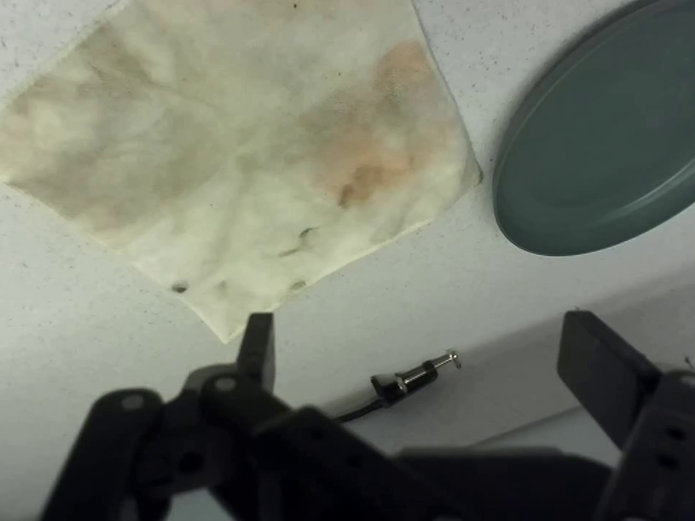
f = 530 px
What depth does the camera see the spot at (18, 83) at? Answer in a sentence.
The spot at (18, 83) sits 0.31m from the camera.
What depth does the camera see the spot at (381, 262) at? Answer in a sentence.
The spot at (381, 262) sits 0.53m from the camera.
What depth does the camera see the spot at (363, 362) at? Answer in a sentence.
The spot at (363, 362) sits 0.66m from the camera.
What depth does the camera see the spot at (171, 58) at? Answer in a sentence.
The spot at (171, 58) sits 0.32m from the camera.
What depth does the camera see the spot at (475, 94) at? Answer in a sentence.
The spot at (475, 94) sits 0.41m from the camera.
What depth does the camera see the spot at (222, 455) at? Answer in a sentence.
The spot at (222, 455) sits 0.11m from the camera.
